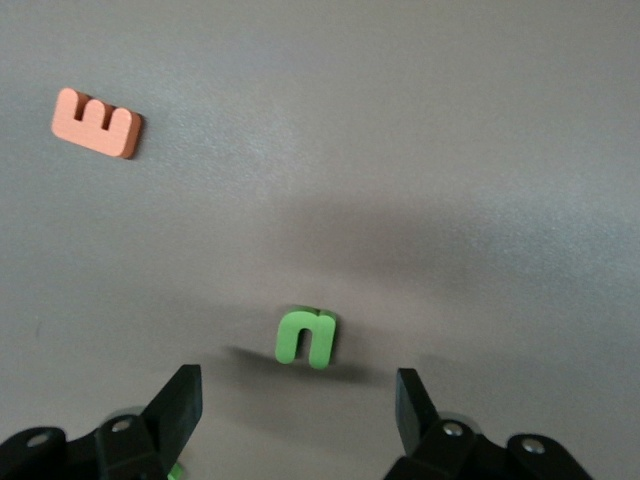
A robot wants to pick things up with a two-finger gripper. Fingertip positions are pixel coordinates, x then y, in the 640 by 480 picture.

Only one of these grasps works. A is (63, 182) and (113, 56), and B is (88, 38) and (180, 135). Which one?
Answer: A

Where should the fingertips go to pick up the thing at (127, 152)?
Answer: [[86, 174], [114, 74]]

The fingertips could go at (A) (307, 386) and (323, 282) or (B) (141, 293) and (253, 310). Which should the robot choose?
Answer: A

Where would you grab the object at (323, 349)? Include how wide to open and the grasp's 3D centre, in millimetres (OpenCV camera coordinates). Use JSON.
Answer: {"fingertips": [[255, 325], [358, 343]], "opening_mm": 45, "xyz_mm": [-7, 39, 169]}

